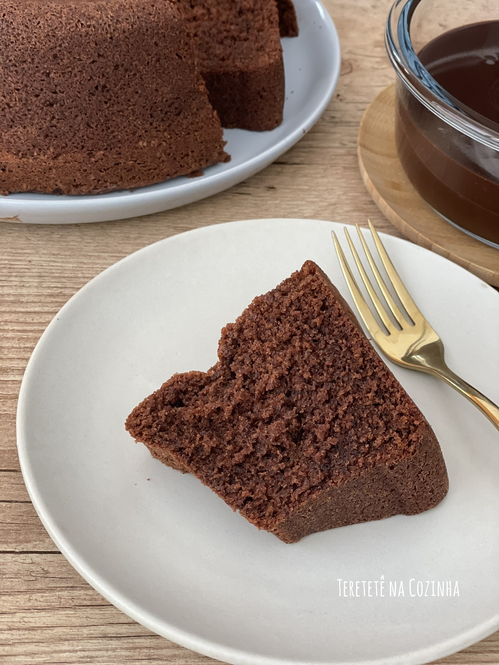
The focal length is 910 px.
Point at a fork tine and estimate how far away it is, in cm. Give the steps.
Location: (356, 292)
Endpoints: (331, 232), (377, 336)
Size in the image = √((377 − 331)² + (336 − 232)²) = 114 px
True size ≈ 4.2 cm
Depth = focal length × true size ÷ size in the image = 910 × 4.2 ÷ 114 = 33.5 cm
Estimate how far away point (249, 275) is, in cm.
34.6
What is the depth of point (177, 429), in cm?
29.3
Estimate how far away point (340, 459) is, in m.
0.286
